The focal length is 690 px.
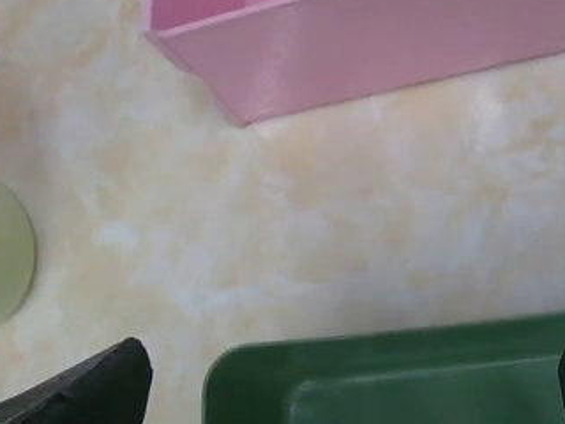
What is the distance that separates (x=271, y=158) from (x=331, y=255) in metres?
0.054

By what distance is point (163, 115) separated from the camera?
33.7 cm

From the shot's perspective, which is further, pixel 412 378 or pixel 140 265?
pixel 140 265

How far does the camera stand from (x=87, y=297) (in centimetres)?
32.2

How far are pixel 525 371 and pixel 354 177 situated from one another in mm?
105

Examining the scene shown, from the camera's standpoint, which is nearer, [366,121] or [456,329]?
[456,329]

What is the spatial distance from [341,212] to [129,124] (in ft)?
0.394

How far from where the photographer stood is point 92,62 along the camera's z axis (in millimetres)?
366

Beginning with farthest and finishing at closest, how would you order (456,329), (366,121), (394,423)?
(366,121), (394,423), (456,329)

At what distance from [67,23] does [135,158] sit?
0.318 feet

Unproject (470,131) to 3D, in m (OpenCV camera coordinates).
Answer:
(0.075, -0.032, 0.273)

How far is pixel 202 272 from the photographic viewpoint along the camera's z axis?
301mm

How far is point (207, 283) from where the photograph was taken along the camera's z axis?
0.977ft

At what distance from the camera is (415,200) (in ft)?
0.894

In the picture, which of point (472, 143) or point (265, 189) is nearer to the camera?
point (472, 143)

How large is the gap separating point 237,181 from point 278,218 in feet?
0.090

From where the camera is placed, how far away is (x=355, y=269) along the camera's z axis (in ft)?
0.897

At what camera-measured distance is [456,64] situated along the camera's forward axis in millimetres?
274

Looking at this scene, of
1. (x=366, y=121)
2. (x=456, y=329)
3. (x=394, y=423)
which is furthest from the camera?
(x=366, y=121)

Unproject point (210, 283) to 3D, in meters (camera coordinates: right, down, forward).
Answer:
(-0.029, 0.031, 0.297)

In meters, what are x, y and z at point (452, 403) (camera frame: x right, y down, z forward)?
(0.060, 0.068, 0.237)

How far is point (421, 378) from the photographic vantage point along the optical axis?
244 mm

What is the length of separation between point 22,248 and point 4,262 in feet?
0.039
